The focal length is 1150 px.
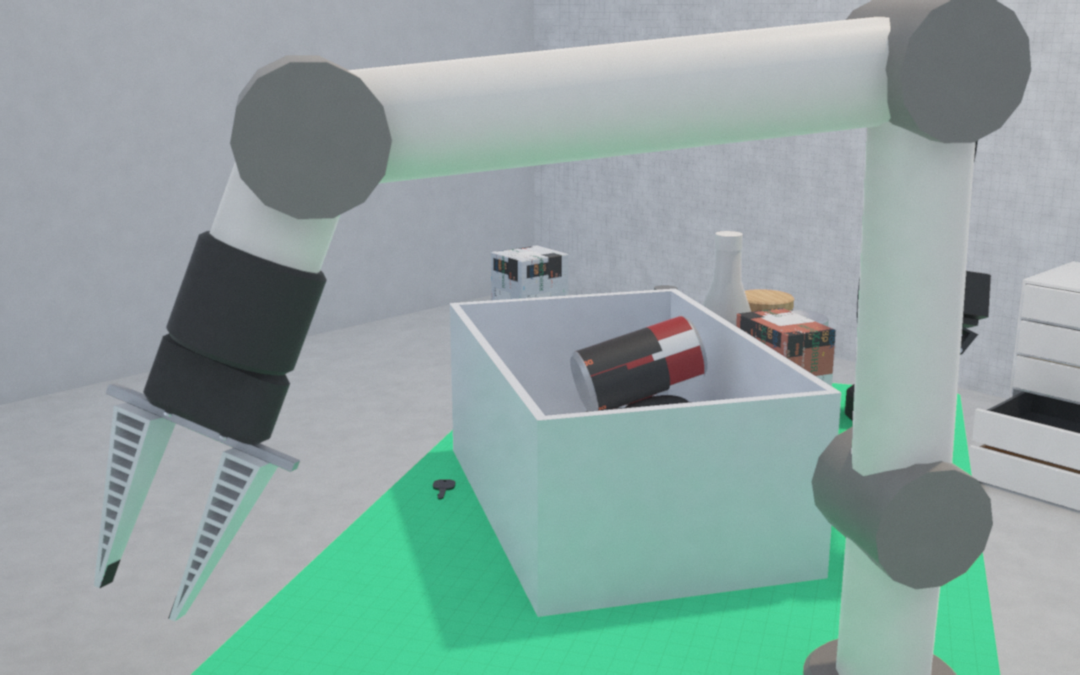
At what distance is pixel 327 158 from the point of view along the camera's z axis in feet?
1.95

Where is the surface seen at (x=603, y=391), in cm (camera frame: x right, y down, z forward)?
(6.1, 5.1, 109.8)

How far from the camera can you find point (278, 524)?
262.2 centimetres

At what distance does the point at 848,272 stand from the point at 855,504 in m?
3.15

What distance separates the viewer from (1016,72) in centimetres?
64.8

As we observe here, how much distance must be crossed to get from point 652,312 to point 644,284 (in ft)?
10.30

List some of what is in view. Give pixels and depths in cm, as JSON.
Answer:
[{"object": "can", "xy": [639, 364], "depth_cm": 110.3}]

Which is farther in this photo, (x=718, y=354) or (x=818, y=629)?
(x=718, y=354)

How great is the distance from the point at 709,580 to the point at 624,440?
0.15m

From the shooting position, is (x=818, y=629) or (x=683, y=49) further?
(x=818, y=629)

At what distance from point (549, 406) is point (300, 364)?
2.62m

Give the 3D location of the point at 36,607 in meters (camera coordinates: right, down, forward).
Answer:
(-0.988, 0.529, 2.261)

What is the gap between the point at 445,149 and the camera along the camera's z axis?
0.62 m

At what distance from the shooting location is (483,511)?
1.14 meters

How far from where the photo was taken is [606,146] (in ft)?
2.10

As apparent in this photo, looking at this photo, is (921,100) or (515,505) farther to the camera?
(515,505)

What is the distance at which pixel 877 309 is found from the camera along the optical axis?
0.70 m

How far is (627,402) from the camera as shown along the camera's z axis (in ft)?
3.67
